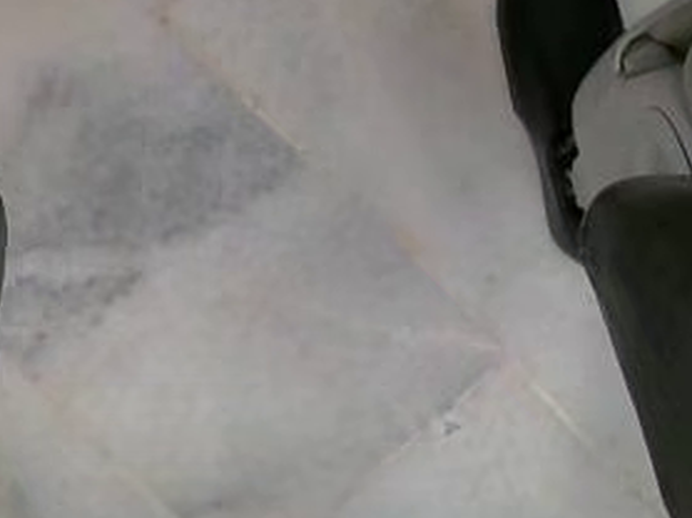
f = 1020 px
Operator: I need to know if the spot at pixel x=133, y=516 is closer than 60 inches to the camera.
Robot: Yes.
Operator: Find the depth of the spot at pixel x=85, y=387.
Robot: 26.5 inches.
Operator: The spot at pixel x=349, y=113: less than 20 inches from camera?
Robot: No.
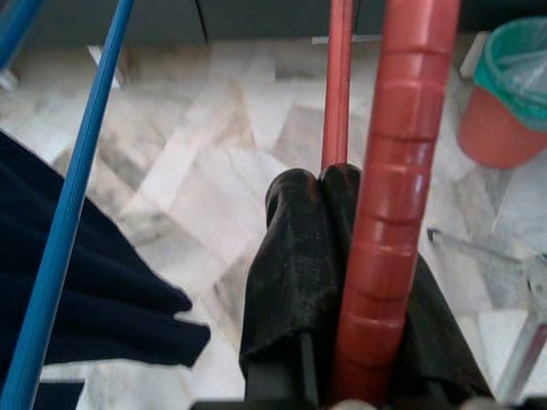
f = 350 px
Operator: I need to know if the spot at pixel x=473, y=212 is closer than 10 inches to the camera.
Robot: No.
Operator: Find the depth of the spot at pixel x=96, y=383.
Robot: 28.6 inches.
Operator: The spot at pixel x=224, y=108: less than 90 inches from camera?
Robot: Yes.
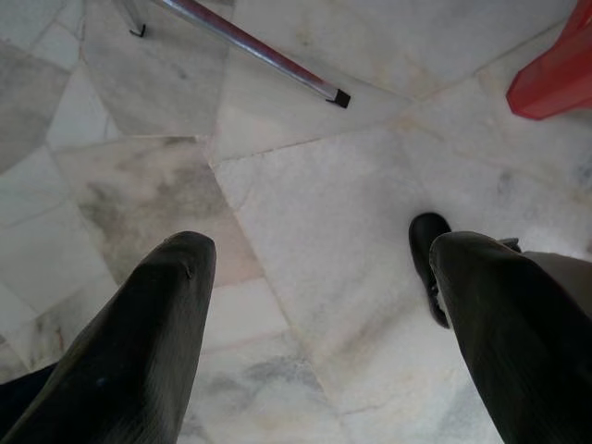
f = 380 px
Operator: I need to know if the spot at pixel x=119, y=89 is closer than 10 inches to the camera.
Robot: No.
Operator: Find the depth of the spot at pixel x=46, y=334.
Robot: 33.6 inches.
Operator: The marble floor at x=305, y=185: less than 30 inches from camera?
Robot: Yes.
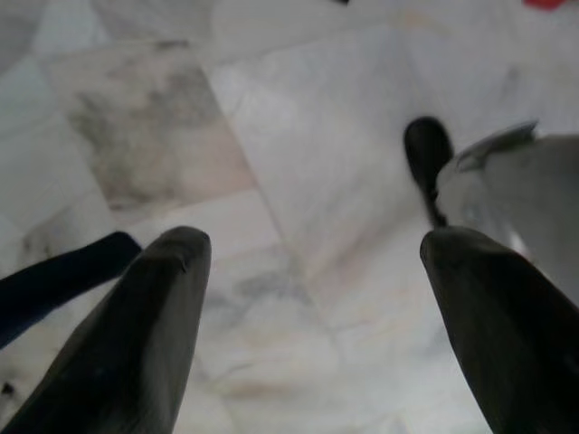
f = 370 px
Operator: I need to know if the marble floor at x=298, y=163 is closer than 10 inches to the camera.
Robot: No.
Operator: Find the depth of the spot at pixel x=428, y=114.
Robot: 22.8 inches.
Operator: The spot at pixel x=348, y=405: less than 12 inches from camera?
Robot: No.
